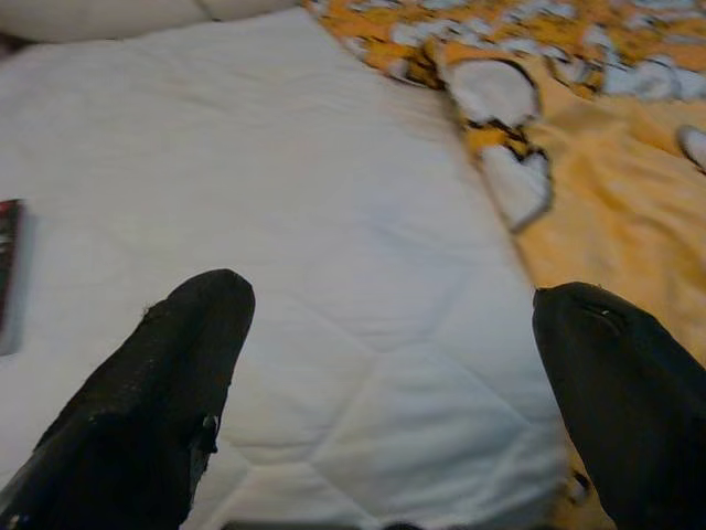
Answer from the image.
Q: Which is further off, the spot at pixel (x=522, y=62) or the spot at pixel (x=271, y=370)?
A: The spot at pixel (x=522, y=62) lies farther out.
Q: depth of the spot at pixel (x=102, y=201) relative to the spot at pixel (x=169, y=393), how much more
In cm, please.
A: It's 42cm farther away.
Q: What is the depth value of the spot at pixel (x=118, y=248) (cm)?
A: Somewhere near 42cm.
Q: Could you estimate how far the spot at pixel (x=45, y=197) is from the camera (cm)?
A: 50cm, roughly.
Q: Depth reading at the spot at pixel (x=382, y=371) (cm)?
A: 31cm or so.
